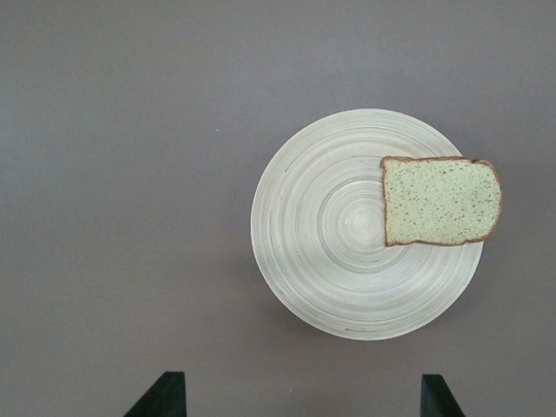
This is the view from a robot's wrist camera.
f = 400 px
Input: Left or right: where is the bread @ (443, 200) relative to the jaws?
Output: right
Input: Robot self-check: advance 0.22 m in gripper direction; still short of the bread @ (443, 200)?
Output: yes
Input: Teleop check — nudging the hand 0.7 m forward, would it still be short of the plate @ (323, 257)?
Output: no
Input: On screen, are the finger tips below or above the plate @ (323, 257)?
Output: below
